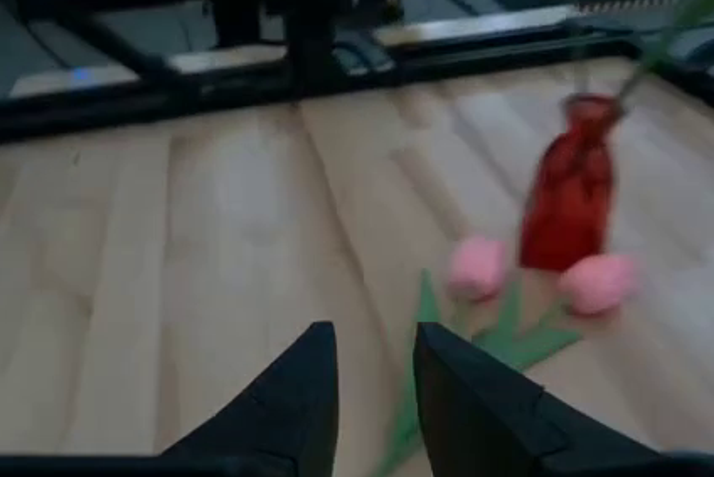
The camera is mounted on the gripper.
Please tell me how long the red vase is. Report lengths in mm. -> My estimate is 112 mm.
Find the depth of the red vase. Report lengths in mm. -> It's about 340 mm away.
